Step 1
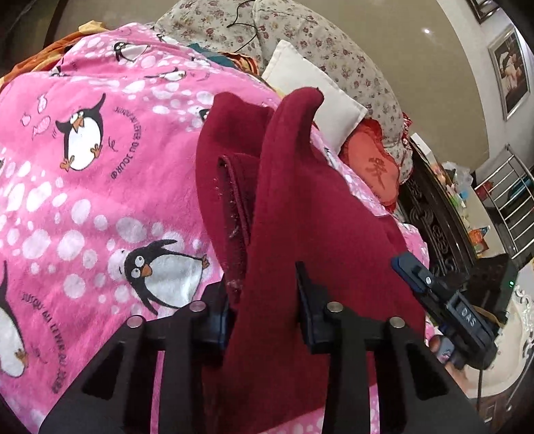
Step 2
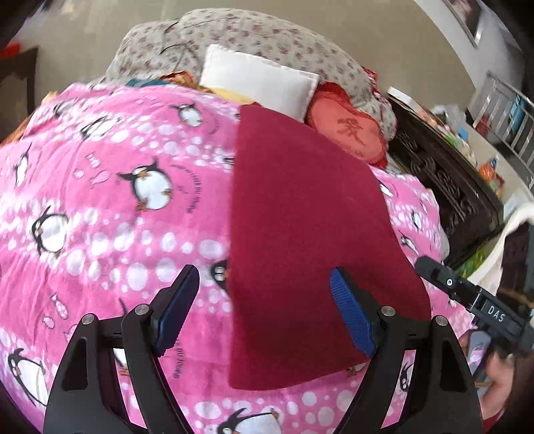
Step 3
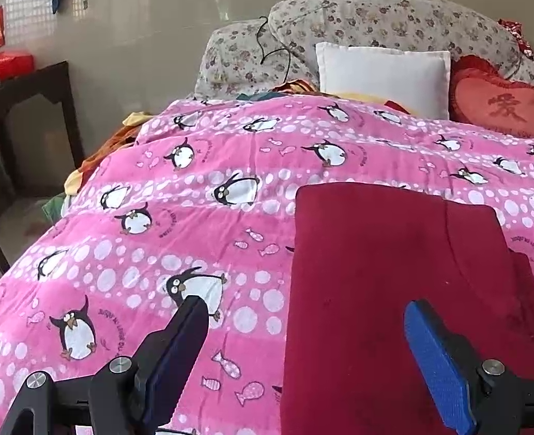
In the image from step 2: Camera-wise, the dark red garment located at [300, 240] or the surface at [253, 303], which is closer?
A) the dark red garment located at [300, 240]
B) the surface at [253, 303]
B
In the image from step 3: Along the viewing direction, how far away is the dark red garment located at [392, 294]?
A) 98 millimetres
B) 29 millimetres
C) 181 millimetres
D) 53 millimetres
C
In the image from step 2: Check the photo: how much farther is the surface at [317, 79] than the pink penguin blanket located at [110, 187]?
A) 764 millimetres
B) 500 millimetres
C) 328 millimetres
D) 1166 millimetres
B
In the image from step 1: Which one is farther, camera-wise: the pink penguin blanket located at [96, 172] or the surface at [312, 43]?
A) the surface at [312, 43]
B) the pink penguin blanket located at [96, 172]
A
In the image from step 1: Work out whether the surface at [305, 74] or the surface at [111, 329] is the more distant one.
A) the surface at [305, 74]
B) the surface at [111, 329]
A
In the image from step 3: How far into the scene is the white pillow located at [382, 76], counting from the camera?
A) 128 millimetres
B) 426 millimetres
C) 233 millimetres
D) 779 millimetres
D
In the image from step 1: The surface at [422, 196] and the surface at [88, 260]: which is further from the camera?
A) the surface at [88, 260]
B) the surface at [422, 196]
B
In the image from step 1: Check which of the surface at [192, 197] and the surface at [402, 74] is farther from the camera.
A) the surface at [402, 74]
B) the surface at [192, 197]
A
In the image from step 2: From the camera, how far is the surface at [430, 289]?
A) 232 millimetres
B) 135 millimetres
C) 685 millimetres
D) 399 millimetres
A
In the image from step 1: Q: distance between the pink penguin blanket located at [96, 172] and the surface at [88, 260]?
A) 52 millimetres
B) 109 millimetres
A
